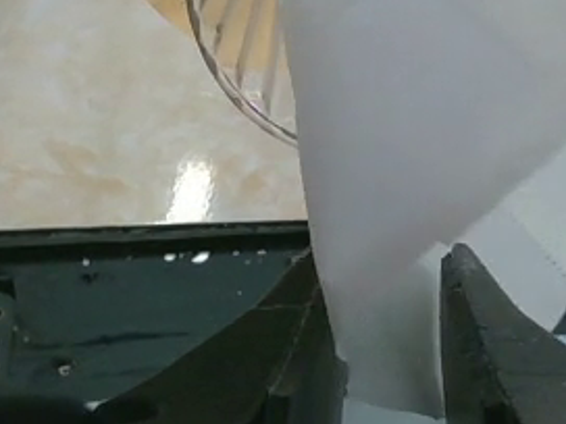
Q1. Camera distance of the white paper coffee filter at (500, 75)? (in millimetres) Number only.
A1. 139

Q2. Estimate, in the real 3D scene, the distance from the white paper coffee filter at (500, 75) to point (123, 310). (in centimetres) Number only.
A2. 36.8

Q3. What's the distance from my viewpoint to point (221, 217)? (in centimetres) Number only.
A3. 46.0

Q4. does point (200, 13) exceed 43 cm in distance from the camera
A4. no

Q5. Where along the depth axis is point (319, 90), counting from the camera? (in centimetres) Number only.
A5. 12.6

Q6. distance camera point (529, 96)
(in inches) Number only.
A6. 5.6

